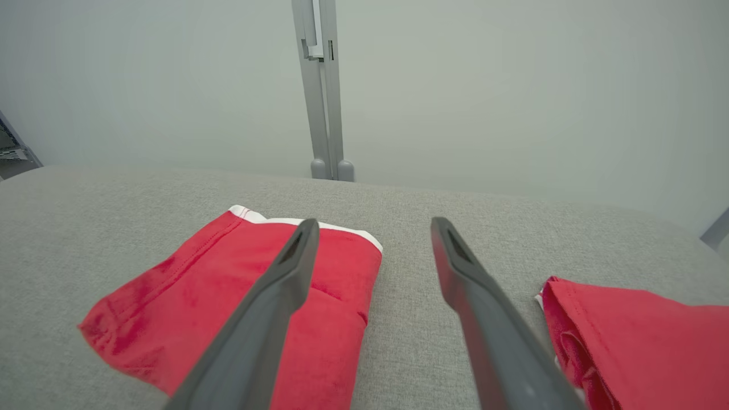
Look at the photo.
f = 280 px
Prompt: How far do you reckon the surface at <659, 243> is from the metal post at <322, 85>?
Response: 60.5 centimetres

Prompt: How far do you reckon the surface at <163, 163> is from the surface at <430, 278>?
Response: 86.3 centimetres

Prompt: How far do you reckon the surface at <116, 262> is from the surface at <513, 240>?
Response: 40.9 centimetres

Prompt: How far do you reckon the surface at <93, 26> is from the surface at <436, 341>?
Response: 92.0 centimetres

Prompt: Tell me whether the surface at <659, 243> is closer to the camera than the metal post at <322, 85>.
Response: yes

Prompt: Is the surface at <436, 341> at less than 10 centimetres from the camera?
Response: no

